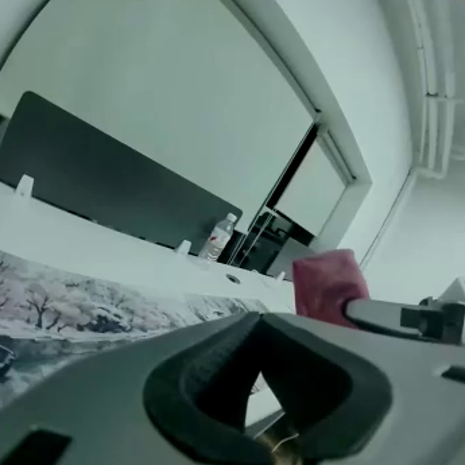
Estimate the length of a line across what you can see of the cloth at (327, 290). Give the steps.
Real size ≈ 8.0 cm
Endpoints: (295, 294), (367, 287)
Size in the image = √((367 - 295)² + (294 - 287)²) = 72 px
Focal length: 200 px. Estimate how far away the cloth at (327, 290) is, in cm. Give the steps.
Distance = focal length · real size / size in the image = 200 · 8.0 / 72 = 22.2 cm
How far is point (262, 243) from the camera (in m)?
1.413
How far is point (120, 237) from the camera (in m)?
0.556
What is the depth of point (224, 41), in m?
0.676
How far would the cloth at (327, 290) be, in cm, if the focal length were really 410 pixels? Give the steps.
Distance = focal length · real size / size in the image = 410 · 8.0 / 72 = 45.6 cm
